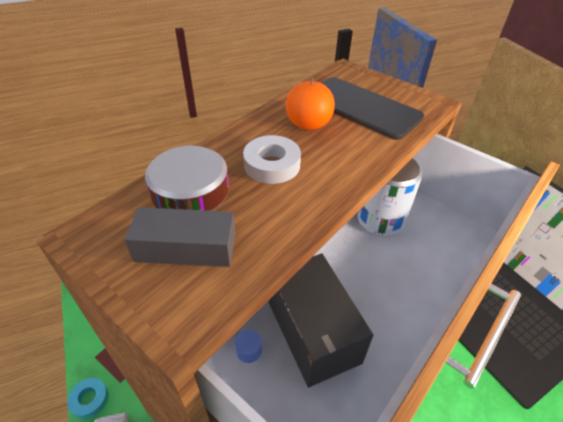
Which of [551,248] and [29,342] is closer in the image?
[551,248]

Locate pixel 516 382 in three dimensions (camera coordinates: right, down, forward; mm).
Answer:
(460, 336, 793)

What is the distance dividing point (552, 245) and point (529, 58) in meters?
0.45

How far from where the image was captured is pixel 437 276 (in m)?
0.57

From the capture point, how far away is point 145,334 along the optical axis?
331 millimetres

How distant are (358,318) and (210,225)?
19.2 centimetres

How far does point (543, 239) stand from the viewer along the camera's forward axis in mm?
936

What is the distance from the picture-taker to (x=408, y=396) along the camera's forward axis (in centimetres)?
31.9

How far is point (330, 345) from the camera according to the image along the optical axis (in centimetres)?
41.7

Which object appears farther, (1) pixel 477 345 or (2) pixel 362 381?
(1) pixel 477 345

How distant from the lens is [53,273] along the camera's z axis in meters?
1.73

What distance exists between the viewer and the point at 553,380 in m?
0.80

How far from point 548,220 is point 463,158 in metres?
0.49

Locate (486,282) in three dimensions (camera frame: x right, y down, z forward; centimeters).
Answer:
(19.9, 7.0, 39.5)

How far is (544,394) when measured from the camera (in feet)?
2.56

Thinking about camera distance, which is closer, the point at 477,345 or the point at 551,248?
the point at 477,345

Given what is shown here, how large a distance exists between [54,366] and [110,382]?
845 mm
